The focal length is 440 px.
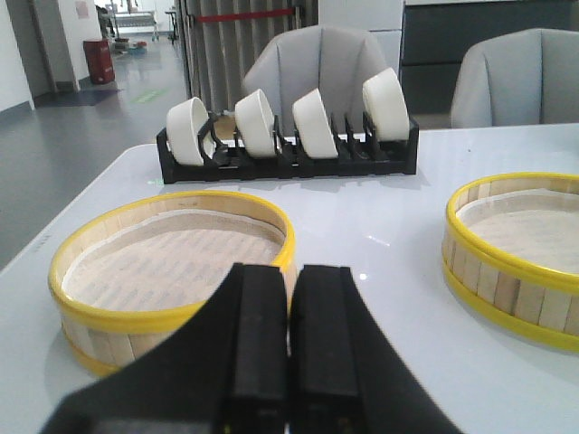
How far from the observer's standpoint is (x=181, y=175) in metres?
0.71

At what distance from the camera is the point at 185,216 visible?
1.724 ft

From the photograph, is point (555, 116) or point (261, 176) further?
point (555, 116)

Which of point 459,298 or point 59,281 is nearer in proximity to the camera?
point 59,281

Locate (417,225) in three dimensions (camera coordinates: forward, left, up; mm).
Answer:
(552, -158, -36)

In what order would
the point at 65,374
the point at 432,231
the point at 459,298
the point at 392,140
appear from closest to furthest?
the point at 65,374, the point at 459,298, the point at 432,231, the point at 392,140

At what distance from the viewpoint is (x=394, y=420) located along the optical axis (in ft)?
0.21

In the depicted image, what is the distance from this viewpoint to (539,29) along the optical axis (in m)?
1.04

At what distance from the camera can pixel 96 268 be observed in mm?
454

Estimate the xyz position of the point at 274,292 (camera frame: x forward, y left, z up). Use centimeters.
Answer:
(10.0, 0.4, -2.2)

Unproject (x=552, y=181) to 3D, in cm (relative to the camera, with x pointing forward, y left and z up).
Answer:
(50.6, -29.6, 1.8)

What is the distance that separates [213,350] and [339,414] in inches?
0.92

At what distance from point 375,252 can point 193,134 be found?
1.137ft

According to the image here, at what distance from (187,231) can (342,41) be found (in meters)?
1.11

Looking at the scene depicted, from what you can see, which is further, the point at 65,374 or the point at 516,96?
the point at 516,96

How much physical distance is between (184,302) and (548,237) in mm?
364

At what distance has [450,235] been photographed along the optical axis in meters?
0.43

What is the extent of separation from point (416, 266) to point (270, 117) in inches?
15.80

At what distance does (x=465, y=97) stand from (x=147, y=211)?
2.465ft

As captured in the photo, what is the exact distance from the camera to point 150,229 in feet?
1.68

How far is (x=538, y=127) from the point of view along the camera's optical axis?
0.88 metres

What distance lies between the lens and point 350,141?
0.77 meters

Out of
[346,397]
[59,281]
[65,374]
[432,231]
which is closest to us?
[346,397]
